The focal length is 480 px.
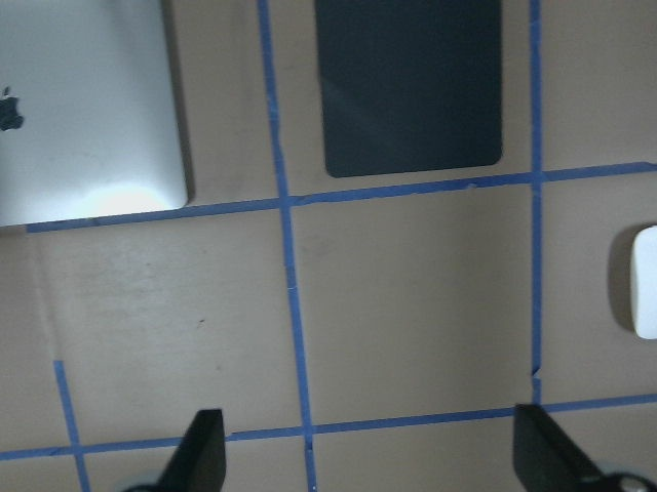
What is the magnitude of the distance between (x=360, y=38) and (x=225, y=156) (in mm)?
162

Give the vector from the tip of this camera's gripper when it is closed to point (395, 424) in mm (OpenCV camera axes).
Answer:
(57, 131, 341)

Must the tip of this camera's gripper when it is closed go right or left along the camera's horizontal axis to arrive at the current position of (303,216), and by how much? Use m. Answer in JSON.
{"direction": "left", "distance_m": 0.038}

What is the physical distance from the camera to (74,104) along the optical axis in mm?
428

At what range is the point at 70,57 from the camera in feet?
1.378

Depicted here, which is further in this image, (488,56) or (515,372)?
(515,372)

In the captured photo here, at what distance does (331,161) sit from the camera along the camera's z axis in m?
0.445

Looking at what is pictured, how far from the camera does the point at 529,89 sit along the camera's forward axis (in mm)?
433

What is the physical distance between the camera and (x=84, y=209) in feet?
1.471

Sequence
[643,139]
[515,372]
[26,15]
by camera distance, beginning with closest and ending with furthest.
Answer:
[26,15], [643,139], [515,372]

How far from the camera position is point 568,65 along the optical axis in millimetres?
429

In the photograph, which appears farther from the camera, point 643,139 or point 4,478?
point 4,478

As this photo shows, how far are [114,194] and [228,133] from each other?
12.1 centimetres

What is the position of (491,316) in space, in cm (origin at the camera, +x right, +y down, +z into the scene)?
(16.0, 7.0, 47.7)

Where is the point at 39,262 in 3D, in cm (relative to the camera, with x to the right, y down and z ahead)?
(-28.5, 1.7, 46.6)

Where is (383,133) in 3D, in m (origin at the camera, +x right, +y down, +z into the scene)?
(0.049, -0.104, 0.440)

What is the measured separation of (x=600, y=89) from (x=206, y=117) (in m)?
0.360

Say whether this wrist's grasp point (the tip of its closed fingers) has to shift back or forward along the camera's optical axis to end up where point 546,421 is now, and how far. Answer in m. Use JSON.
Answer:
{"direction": "back", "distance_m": 0.029}

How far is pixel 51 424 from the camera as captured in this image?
50.1cm

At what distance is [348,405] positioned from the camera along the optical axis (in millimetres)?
497

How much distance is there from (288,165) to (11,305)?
312mm

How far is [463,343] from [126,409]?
0.355m

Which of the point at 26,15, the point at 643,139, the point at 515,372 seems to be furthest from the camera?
the point at 515,372

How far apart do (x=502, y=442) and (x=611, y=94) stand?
36.2 centimetres

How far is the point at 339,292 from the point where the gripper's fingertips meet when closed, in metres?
0.312

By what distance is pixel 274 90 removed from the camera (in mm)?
433
